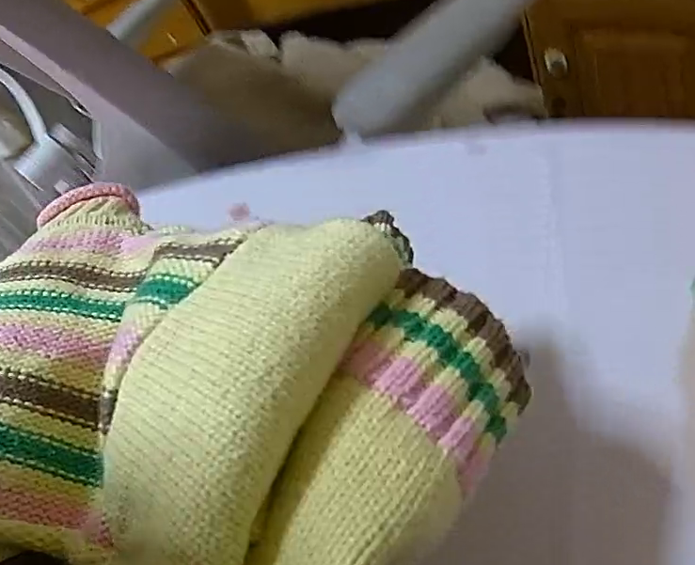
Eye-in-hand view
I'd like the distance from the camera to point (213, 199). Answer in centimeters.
It's roughly 37.8 cm from the lens.
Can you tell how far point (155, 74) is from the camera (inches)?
Depth: 14.1 in.
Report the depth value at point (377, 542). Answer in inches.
It's roughly 3.2 in from the lens.
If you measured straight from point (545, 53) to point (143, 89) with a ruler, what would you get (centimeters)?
The distance is about 67.8 cm.
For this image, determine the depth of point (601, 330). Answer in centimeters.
22.6 cm, roughly.
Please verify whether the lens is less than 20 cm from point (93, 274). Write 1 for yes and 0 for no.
1
